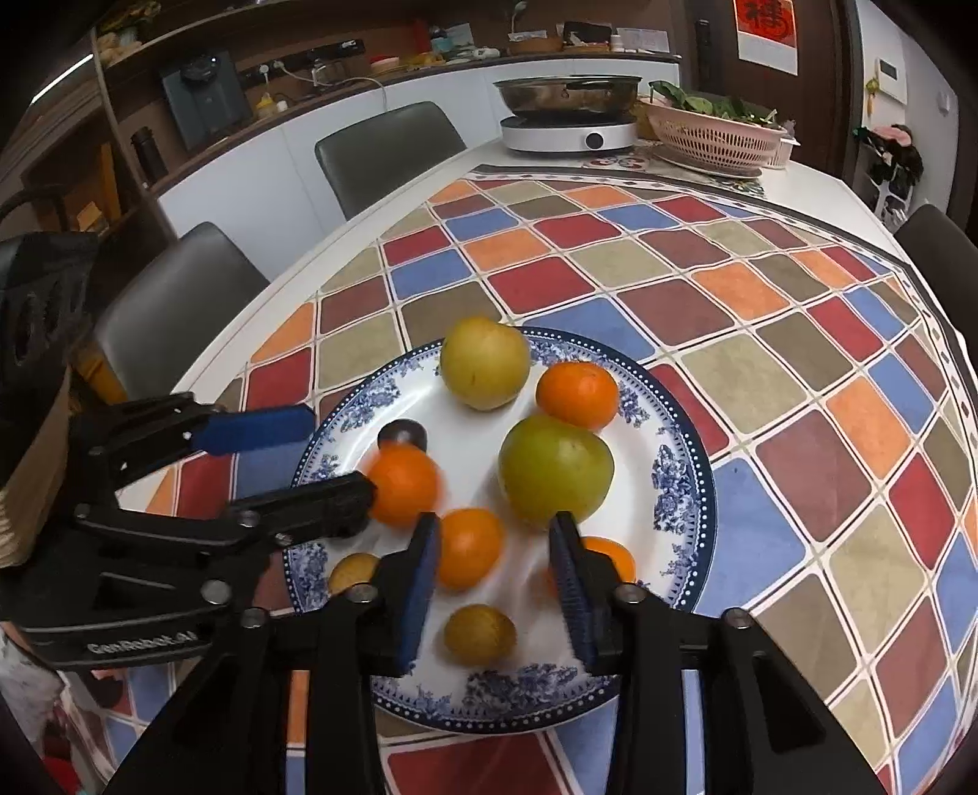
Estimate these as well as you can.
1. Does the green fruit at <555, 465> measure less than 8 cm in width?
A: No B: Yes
B
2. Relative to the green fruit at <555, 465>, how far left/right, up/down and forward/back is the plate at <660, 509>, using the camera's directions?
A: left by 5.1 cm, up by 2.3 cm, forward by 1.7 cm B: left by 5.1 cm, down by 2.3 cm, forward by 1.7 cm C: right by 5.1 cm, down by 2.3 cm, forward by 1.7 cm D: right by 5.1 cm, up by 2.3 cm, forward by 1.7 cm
C
